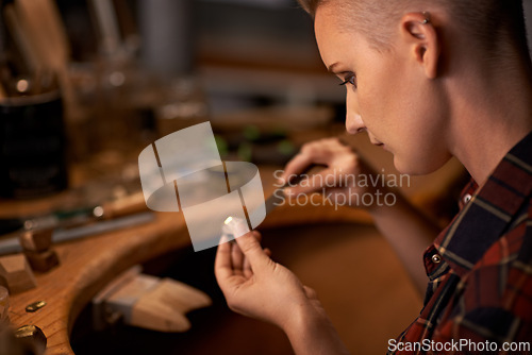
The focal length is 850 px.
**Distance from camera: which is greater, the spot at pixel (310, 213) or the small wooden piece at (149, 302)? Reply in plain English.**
Looking at the spot at pixel (310, 213) and the small wooden piece at (149, 302), the one further back is the spot at pixel (310, 213).

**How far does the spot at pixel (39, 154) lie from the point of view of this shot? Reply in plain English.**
Seen from the camera, the spot at pixel (39, 154) lies at a depth of 111 cm.

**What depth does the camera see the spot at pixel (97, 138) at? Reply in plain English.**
The estimated depth of the spot at pixel (97, 138) from the camera is 132 cm.

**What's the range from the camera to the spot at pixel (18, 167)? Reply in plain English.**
The depth of the spot at pixel (18, 167) is 111 cm.

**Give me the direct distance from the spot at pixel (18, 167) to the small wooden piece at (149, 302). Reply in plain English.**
Measured point to point, the spot at pixel (18, 167) and the small wooden piece at (149, 302) are 29 cm apart.

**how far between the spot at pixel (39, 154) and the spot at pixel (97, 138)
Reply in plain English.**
The 3D distance between the spot at pixel (39, 154) and the spot at pixel (97, 138) comes to 21 cm.

